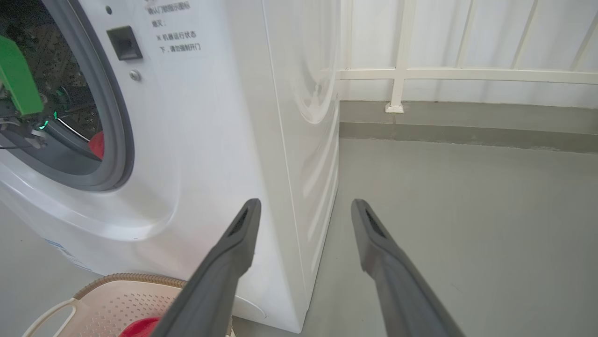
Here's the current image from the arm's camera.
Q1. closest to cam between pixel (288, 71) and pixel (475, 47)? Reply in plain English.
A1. Pixel (288, 71) is the nearer one.

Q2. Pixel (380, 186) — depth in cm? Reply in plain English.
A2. Looks like 71.5 cm.

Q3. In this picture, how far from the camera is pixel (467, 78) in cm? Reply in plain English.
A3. The depth is 80.8 cm.

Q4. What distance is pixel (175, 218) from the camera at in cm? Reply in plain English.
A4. Maybe 24.5 cm.

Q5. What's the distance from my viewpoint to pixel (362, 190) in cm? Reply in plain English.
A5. Looks like 70.2 cm.

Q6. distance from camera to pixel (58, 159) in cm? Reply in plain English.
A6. Roughly 33.0 cm.

